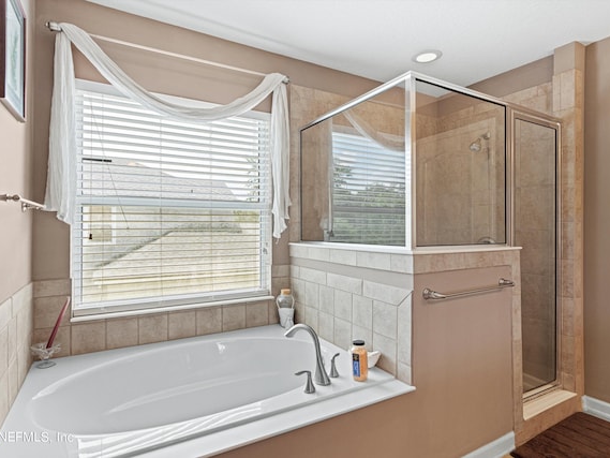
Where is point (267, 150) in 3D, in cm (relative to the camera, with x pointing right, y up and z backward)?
(-28, 57, -258)

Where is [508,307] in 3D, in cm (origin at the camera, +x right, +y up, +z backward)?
(120, -46, -211)

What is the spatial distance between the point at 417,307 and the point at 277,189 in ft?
4.15

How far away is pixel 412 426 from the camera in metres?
1.70

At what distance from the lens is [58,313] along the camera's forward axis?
1.92 meters

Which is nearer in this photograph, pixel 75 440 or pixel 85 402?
pixel 75 440

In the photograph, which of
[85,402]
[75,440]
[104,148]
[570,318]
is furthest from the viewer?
[570,318]

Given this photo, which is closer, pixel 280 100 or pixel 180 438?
pixel 180 438

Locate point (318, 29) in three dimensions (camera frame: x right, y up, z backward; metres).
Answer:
(0.09, 1.28, -2.29)

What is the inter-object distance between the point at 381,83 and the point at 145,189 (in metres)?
2.18

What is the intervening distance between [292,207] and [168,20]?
1.43 m

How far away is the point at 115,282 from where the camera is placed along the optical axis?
6.93 ft

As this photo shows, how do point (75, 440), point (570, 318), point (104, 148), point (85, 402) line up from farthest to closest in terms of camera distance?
1. point (570, 318)
2. point (104, 148)
3. point (85, 402)
4. point (75, 440)

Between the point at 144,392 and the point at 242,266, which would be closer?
the point at 144,392

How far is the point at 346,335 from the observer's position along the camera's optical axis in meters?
2.12

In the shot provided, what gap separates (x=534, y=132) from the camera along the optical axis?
2.40 m

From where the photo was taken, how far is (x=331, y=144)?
8.15ft

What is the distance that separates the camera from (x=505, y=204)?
2205 millimetres

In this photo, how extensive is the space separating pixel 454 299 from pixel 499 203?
0.75 meters

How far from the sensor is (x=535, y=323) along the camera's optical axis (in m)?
2.47

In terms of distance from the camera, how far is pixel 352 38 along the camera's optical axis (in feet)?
7.87

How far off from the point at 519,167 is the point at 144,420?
2.70m

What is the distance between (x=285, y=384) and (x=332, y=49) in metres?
2.30
